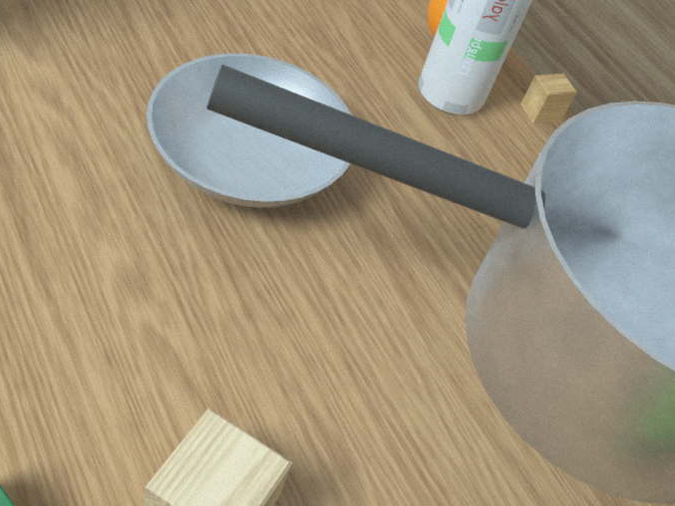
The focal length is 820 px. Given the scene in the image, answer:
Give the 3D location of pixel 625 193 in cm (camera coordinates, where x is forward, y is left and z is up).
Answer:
(53.6, -18.7, 3.9)

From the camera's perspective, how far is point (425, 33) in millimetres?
674

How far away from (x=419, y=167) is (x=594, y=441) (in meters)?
0.167

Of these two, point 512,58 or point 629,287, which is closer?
point 629,287

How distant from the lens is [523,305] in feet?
1.378

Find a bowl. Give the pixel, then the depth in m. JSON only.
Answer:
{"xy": [235, 143], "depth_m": 0.545}

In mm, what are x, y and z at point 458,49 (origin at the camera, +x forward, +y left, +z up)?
(571, -84, 141)

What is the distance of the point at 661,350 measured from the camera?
0.512 meters

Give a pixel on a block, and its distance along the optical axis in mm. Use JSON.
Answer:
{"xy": [548, 97], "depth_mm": 610}

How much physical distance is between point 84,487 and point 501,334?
0.744 ft

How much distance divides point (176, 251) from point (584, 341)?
0.237 meters

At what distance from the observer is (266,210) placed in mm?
520

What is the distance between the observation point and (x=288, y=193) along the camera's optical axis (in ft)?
1.712

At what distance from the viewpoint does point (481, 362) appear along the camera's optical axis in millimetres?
470

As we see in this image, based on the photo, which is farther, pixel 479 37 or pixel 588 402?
pixel 479 37

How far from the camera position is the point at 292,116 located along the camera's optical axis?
378 millimetres

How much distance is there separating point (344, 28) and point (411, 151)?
294mm

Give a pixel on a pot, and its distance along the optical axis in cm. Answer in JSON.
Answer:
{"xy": [642, 254], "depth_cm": 56.2}

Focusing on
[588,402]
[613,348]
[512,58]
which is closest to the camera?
[613,348]

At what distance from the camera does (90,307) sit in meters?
0.449
